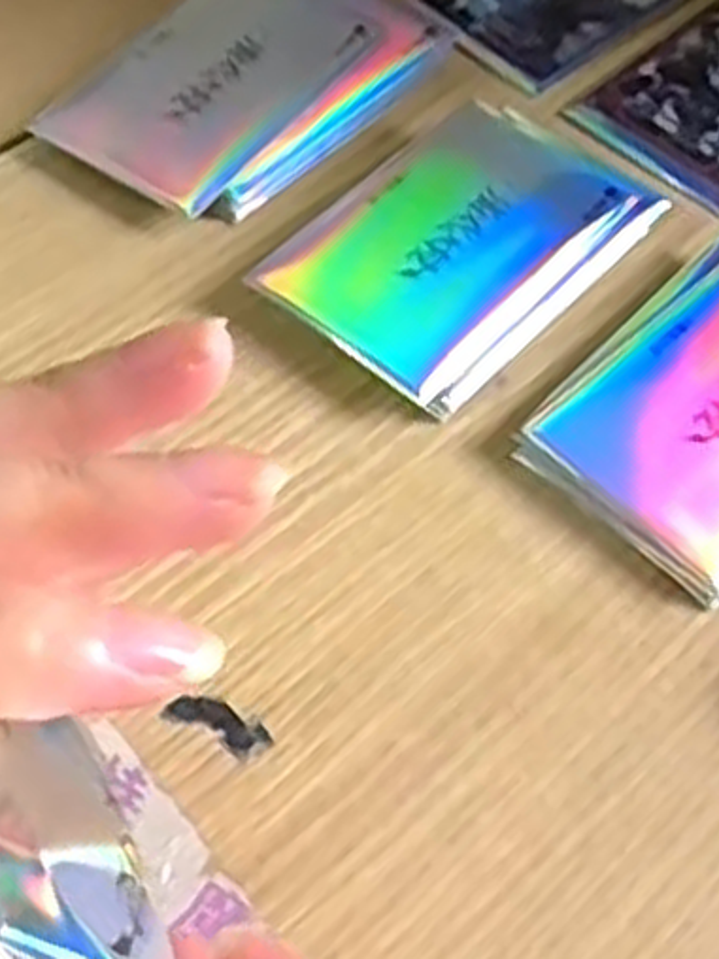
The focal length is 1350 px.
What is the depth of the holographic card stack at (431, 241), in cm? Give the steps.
Edge pixels: (246, 279), (669, 204)
True size ≈ 11.4 cm
Size in pixels = √((669 − 246)² + (279 − 204)²) = 430 px
Distance from the camera = focal length × true size / size in pixels = 1350 × 11.4 / 430 = 35.8 cm
